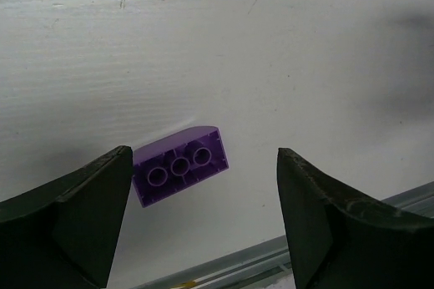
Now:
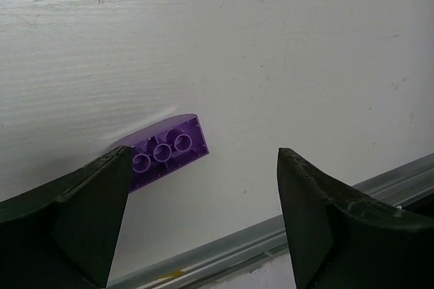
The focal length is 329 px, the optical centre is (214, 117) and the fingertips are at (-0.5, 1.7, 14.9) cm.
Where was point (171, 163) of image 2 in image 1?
[189, 177]
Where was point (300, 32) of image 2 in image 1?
[330, 41]
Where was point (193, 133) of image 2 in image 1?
[213, 146]
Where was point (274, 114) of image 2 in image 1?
[298, 127]
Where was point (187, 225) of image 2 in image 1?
[203, 237]
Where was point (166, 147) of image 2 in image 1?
[184, 160]
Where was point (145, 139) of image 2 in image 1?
[162, 151]
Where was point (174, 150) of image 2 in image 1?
[193, 164]
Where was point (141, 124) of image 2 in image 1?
[158, 134]
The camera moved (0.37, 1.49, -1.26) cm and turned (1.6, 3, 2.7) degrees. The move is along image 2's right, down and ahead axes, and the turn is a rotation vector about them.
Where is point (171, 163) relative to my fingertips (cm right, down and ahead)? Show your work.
Match in image 1: (189, 177)
Lens distortion: small
Corrected for the turn = (189, 177) rotated by (-1.6, -3, -2.7) degrees = (175, 188)
Shift in y = 188 − 163 = 25 px
Pixels from centre = 188 − 117 = 71 px
Depth = (focal length × move down − pixels from centre × move ahead) ÷ shift = (329 × 1.49 − 71 × (-1.26)) ÷ 25 = (490.21 − (-89.46)) ÷ 25 = 579.67 ÷ 25 = 23.2 cm
Right of the camera = (x − centre x) × depth ÷ focal length = (171 − 214) × 23.2 ÷ 329 = -3.0 cm
Down from the camera = (y − centre y) × depth ÷ focal length = (163 − 117) × 23.2 ÷ 329 = 3.2 cm
Offset = (right, down, depth) − fingertips = (-3.0, 3.2, 23.2) − (-0.5, 1.7, 14.9) = (-2.5, 1.5, 8.3) cm
Between the fingers? no
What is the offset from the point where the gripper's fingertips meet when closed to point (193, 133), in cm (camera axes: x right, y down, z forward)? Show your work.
Match in image 1: (213, 146)
Lens distortion: small
Corrected for the turn = (213, 146) rotated by (-1.6, -3, -2.7) degrees = (197, 156)
Shift in y = 156 − 133 = 23 px
Pixels from centre = 156 − 117 = 39 px
Depth = (focal length × move down − pixels from centre × move ahead) ÷ shift = (329 × 1.49 − 39 × (-1.26)) ÷ 23 = (490.21 − (-49.14)) ÷ 23 = 539.35 ÷ 23 = 23.4 cm
Right of the camera = (x − centre x) × depth ÷ focal length = (193 − 214) × 23.4 ÷ 329 = -1.5 cm
Down from the camera = (y − centre y) × depth ÷ focal length = (133 − 117) × 23.4 ÷ 329 = 1.1 cm
Offset = (right, down, depth) − fingertips = (-1.5, 1.1, 23.4) − (-0.5, 1.7, 14.9) = (-1.0, -0.6, 8.5) cm
Between the fingers? no
